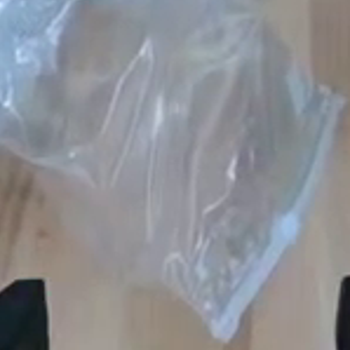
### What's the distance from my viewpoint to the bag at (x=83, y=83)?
0.391 meters

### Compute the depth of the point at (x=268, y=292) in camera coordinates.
0.350 meters

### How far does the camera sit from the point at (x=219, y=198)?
0.376 meters

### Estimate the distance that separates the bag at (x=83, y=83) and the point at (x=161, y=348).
0.146 meters

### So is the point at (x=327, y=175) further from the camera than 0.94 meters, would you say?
nope

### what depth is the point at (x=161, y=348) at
0.317 meters

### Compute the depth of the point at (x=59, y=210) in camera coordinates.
0.342 meters

